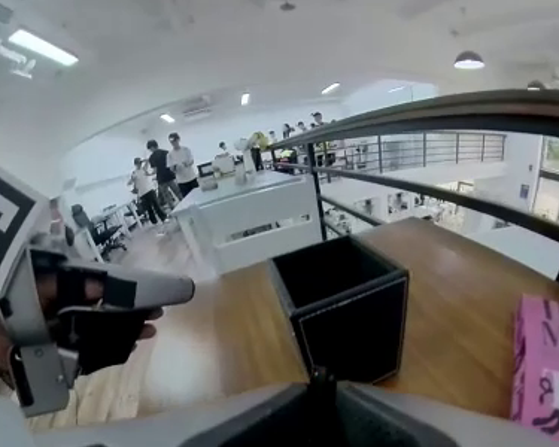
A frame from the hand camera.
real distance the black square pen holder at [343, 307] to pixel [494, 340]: 20.4 cm
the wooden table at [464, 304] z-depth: 21.3 cm
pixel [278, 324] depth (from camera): 27.7 cm
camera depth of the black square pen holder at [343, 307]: 12.5 cm
